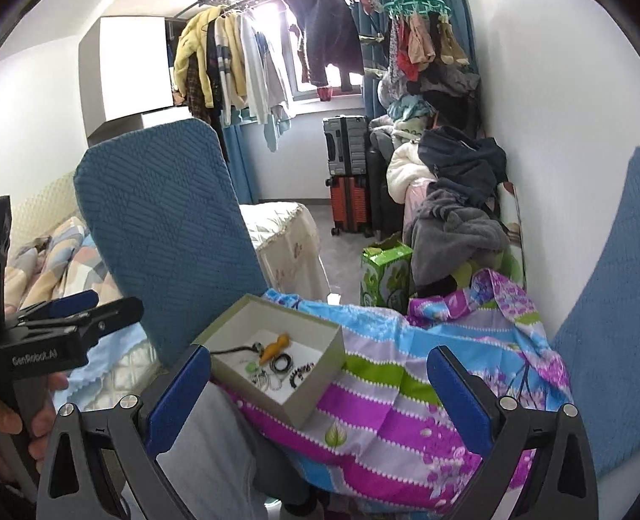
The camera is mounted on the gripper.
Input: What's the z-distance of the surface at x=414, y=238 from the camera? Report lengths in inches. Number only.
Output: 36.8
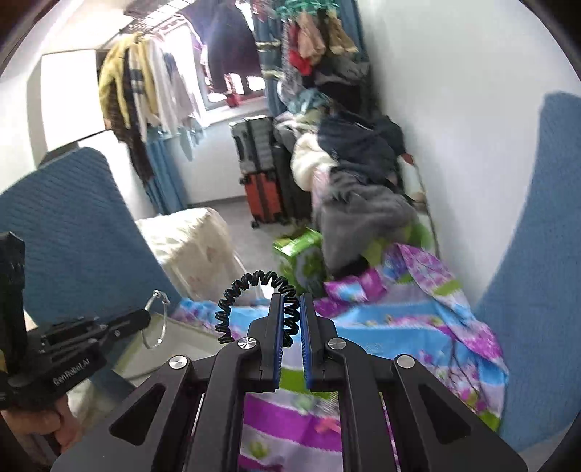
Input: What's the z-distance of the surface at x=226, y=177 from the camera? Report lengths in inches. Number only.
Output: 88.6
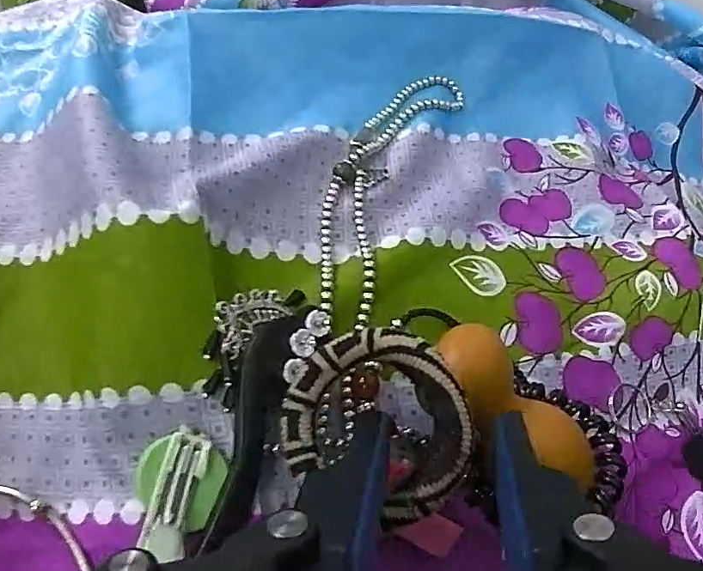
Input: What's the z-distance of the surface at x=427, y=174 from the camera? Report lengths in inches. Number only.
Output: 7.8
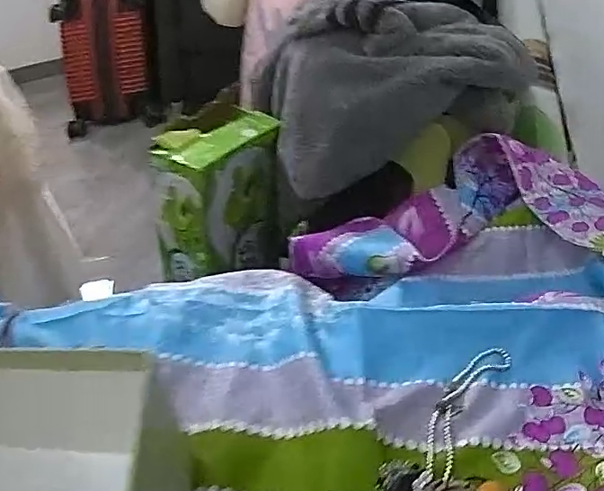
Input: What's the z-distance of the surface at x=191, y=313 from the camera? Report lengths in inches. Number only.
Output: 16.9
